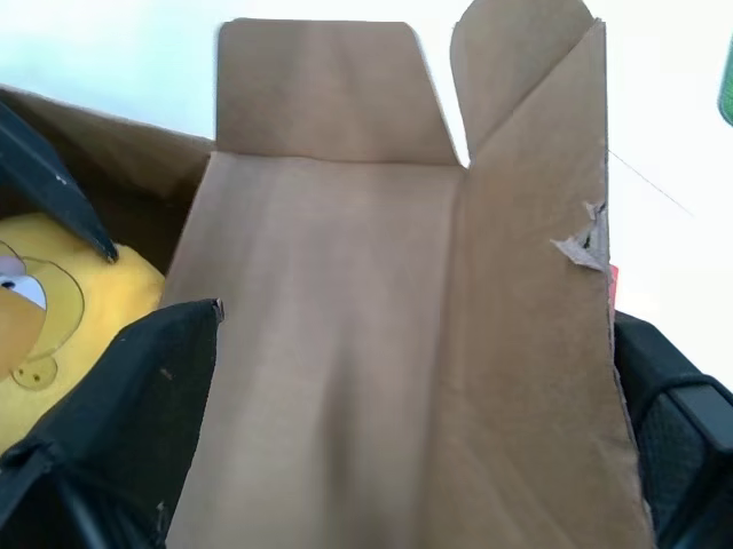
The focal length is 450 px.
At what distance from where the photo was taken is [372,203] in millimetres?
193

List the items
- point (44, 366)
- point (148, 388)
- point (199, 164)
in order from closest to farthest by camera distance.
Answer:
point (148, 388) → point (44, 366) → point (199, 164)

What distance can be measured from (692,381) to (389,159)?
0.154 metres

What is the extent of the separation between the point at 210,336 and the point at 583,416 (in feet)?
0.231

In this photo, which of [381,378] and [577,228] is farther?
[381,378]

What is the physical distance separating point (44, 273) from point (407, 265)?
5.03 inches

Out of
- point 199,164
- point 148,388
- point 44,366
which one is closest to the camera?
point 148,388

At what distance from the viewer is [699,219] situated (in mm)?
299

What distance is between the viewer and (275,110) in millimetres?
193

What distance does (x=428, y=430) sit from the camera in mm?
154

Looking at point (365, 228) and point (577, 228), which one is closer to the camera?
point (577, 228)

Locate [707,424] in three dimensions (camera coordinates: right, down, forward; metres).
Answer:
(0.047, 0.020, 0.060)

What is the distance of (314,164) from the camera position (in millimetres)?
201

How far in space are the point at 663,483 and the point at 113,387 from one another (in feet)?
0.259

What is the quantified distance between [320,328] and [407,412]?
0.057 m

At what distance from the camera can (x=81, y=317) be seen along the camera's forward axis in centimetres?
15.2

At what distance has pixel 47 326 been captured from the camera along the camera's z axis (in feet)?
0.484

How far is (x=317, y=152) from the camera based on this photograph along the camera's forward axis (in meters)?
0.199

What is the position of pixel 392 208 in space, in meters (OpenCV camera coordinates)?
(0.014, -0.028, 0.192)

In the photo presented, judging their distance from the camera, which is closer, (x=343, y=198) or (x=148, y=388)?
(x=148, y=388)

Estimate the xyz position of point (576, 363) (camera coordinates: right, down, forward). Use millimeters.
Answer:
(38, 15, 77)

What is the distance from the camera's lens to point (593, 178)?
0.259 ft

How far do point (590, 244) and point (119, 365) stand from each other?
3.06 inches
